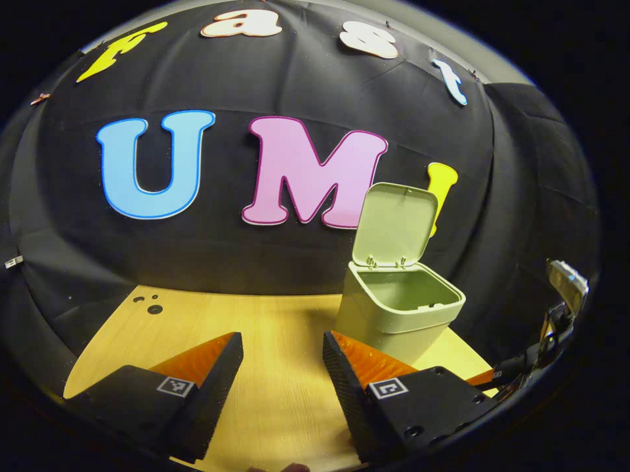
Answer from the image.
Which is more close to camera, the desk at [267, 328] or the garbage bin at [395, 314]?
The garbage bin.
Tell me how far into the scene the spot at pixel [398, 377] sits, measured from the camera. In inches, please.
Roughly 2.9 inches.
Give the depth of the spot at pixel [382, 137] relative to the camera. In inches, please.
Roughly 20.0 inches.
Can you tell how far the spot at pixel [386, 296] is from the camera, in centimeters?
Roughly 50.4 centimeters.
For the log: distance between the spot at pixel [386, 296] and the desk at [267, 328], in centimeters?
Roughly 33.4 centimeters.
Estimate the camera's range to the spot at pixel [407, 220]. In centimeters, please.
Roughly 42.9 centimeters.
